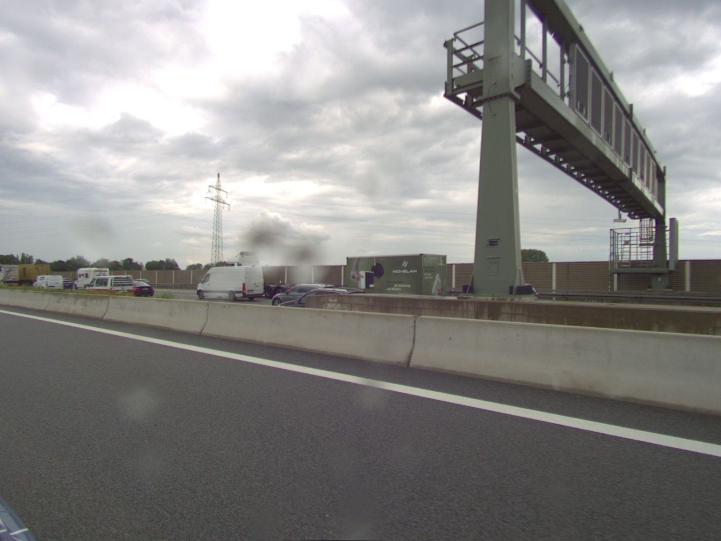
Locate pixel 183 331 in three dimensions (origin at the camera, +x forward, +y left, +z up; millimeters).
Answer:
(11273, 4517, -1504)

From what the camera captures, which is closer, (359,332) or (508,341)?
(508,341)

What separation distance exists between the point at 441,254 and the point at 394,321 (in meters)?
12.2

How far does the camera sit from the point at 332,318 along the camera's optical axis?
841 cm

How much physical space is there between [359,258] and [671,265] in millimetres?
20027

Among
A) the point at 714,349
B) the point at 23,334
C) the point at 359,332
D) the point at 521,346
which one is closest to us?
the point at 714,349

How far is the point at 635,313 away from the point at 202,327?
9003 millimetres

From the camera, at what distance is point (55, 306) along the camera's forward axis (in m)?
17.8

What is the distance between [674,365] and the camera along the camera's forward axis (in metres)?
5.19

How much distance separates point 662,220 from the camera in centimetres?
2817

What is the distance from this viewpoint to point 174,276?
3040 inches

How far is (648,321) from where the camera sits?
6658 millimetres

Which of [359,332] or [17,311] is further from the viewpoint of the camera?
[17,311]

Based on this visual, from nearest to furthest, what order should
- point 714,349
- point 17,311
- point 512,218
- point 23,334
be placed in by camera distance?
point 714,349 < point 512,218 < point 23,334 < point 17,311

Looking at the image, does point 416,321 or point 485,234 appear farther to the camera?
point 485,234

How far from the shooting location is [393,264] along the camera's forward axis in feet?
65.9

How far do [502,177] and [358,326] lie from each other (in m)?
3.84

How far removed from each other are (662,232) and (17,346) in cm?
3235

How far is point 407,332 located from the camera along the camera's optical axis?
24.2ft

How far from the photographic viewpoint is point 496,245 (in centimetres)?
860

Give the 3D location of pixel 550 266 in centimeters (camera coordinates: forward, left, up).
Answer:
(3465, -1430, 29)

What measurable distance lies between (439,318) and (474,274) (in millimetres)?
2182

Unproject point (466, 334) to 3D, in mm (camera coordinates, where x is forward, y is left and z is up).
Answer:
(6723, -1554, -920)
